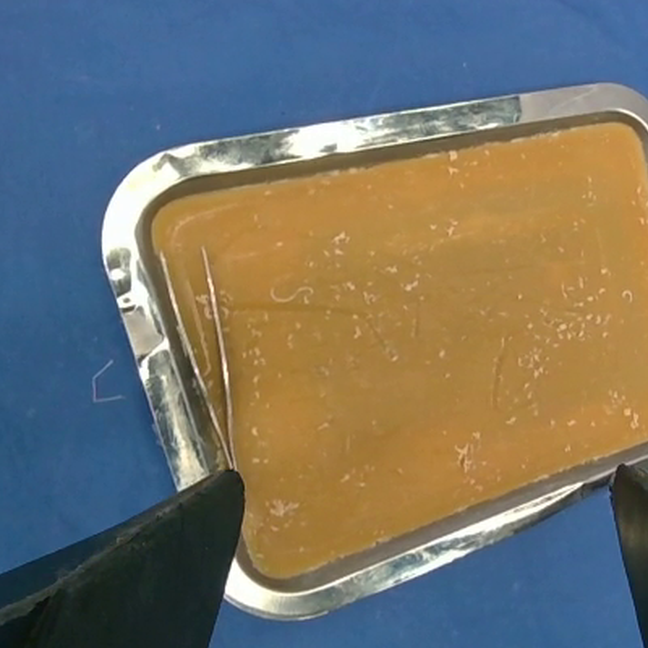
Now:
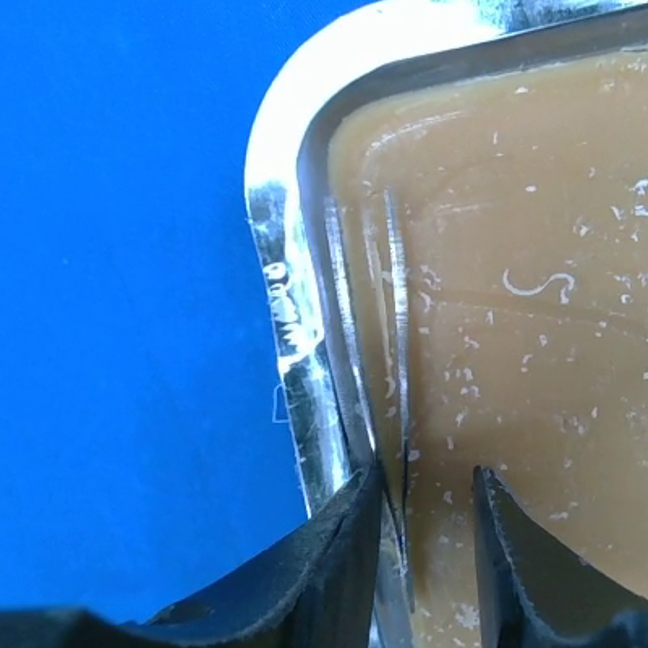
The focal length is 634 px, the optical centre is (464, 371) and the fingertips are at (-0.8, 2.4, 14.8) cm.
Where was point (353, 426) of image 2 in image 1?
[191, 394]
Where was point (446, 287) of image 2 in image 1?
[236, 302]
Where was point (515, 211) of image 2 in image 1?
[272, 256]
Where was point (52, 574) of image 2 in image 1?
out of view
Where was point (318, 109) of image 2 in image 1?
[148, 202]
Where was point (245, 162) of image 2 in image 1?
[101, 235]
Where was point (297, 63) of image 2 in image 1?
[134, 175]
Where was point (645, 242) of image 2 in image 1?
[343, 267]
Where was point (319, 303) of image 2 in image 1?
[160, 317]
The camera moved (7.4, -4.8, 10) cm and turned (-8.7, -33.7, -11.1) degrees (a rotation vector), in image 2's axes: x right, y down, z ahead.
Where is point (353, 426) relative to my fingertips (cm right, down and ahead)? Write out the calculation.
Match in image 1: (191, 394)
Lens distortion: small
With the camera's turn undone = (191, 394) rotated by (8.7, 33.7, 11.1) degrees = (588, 282)
Shift in x = 588 - 353 = 235 px
Pixels from centre = 588 - 464 = 124 px
Depth = (focal length · move right - pixels from centre · move ahead) / shift = (634 · 7.4 - 124 · 10) / 235 = (4691.6 - 1240) / 235 = 3451.6 / 235 = 14.7 cm
Right of the camera = (x - centre x) · depth / focal length = (353 - 464) · 14.7 / 634 = -2.6 cm
Down from the camera = (y - centre y) · depth / focal length = (426 - 371) · 14.7 / 634 = 1.3 cm
Offset = (right, down, depth) - fingertips = (-2.6, 1.3, 14.7) - (-0.8, 2.4, 14.8) = (-1.8, -1.1, -0.1) cm
Between the fingers? maybe
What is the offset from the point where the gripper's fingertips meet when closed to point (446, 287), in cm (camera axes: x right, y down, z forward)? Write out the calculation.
Match in image 1: (236, 302)
Lens distortion: small
With the camera's turn undone = (236, 302) rotated by (8.7, 33.7, 11.1) degrees = (646, 197)
Shift in x = 646 - 446 = 200 px
Pixels from centre = 646 - 464 = 182 px
Depth = (focal length · move right - pixels from centre · move ahead) / shift = (634 · 7.4 - 182 · 10) / 200 = (4691.6 - 1820) / 200 = 2871.6 / 200 = 14.4 cm
Right of the camera = (x - centre x) · depth / focal length = (446 - 464) · 14.4 / 634 = -0.4 cm
Down from the camera = (y - centre y) · depth / focal length = (287 - 371) · 14.4 / 634 = -1.9 cm
Offset = (right, down, depth) - fingertips = (-0.4, -1.9, 14.4) - (-0.8, 2.4, 14.8) = (0.4, -4.3, -0.4) cm
Between the fingers? no
